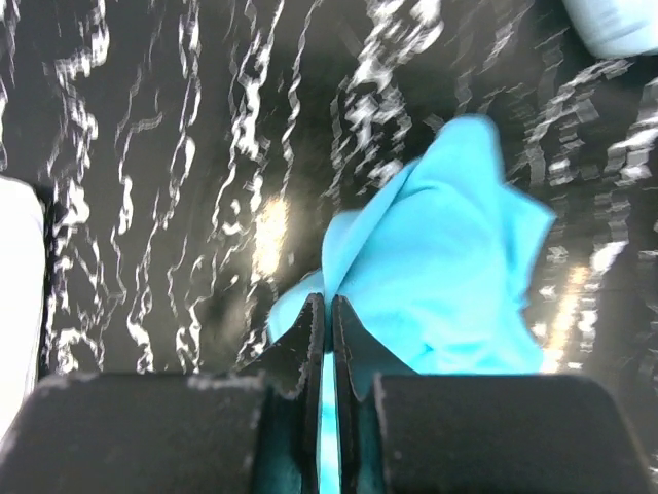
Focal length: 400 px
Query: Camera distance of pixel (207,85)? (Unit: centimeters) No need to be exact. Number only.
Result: 35
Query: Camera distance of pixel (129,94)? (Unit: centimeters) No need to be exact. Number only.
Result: 36
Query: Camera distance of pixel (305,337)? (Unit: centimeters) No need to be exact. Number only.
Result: 10
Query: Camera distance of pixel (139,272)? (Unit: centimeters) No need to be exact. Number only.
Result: 39
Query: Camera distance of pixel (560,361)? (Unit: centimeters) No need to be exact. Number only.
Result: 35
